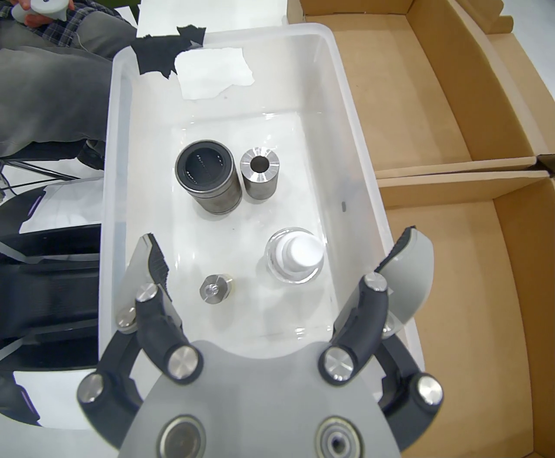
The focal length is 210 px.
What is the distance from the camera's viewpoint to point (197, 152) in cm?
18.6

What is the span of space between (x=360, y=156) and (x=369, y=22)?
32.5 centimetres

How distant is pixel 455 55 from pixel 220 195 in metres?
0.365

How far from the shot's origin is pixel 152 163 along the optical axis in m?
0.251

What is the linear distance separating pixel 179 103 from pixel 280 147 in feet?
0.420

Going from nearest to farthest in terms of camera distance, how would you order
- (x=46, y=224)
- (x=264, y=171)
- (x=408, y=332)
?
(x=408, y=332) < (x=264, y=171) < (x=46, y=224)

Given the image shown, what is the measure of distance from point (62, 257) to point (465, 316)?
892 mm

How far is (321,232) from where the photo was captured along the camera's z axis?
0.238 m

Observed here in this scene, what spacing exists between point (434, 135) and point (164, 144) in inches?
13.99

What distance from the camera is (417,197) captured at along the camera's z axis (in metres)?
0.212

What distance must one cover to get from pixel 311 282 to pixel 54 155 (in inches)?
22.66

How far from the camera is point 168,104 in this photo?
0.769 ft

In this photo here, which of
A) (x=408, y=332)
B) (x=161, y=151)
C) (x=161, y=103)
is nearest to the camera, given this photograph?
(x=408, y=332)

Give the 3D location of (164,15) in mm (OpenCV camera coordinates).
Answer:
(-173, -336, 314)

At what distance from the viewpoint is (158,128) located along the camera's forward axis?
0.260 metres

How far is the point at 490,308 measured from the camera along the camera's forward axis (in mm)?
214

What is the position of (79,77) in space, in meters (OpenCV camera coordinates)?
(-0.340, -0.253, 0.339)

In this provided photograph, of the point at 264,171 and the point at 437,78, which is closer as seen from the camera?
the point at 264,171

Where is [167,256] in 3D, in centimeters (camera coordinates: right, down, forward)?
(-11.5, 4.0, 22.7)

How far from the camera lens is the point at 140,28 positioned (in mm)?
308

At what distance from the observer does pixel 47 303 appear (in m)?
0.454

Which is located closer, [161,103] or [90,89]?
[161,103]
